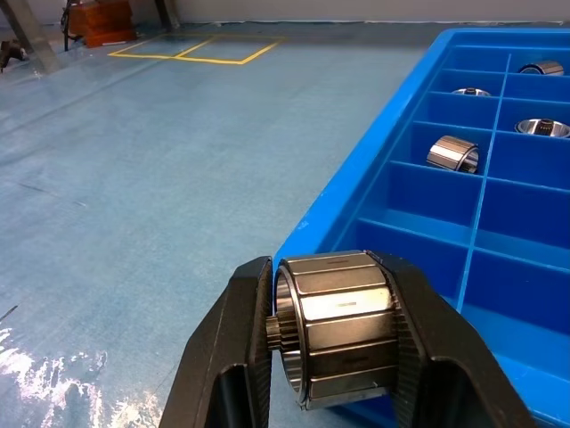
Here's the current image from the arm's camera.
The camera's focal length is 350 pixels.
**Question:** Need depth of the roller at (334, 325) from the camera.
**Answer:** 72 mm

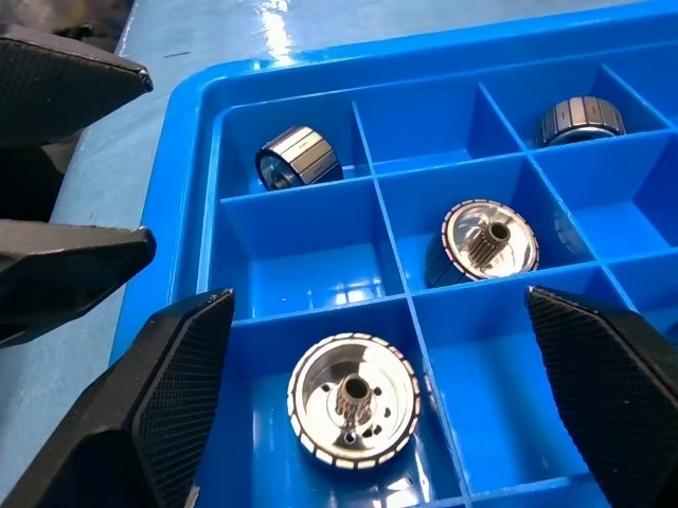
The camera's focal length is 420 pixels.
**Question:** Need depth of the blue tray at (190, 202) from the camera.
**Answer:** 128 mm

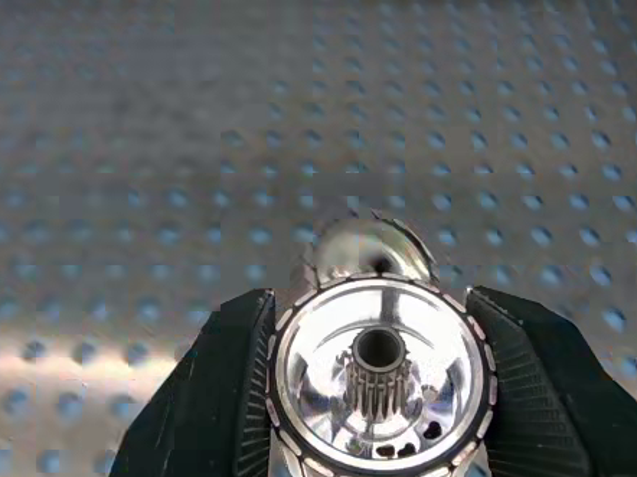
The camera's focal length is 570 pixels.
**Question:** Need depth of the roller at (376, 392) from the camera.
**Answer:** 83 mm

